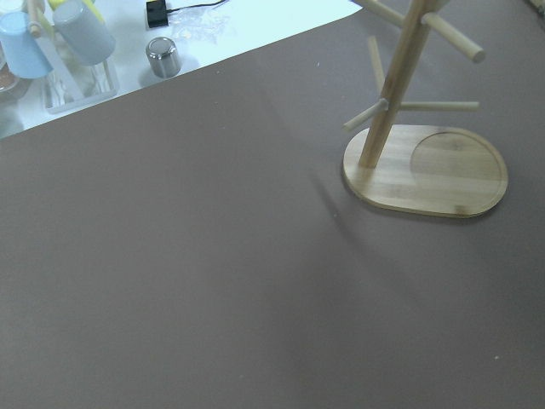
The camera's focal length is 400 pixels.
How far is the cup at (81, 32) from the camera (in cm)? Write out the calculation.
True size ≈ 6.3 cm
Edges: (67, 43), (98, 20)
Size in pixels = √((98 − 67)² + (43 − 20)²) = 39 px
Depth = focal length × true size ÷ size in pixels = 400 × 6.3 ÷ 39 = 64.6 cm
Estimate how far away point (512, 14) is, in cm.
67.7
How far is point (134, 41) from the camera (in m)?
0.821
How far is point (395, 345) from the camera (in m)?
0.448
